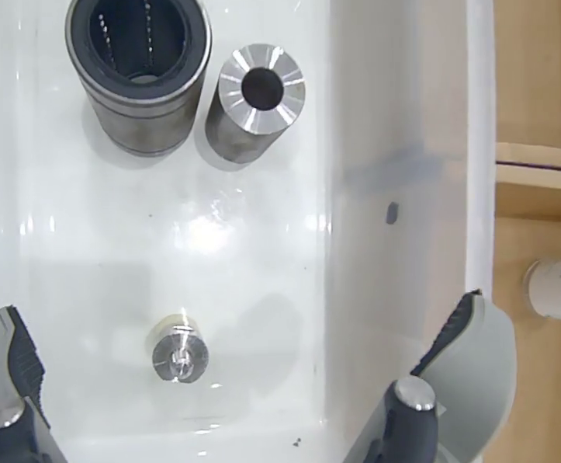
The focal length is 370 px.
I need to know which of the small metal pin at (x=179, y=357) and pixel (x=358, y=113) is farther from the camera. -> pixel (x=358, y=113)
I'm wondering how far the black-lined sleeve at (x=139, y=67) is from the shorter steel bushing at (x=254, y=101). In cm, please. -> 5.8
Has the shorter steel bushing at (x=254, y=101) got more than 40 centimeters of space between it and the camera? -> no
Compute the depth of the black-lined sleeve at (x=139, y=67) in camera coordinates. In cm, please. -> 17.7
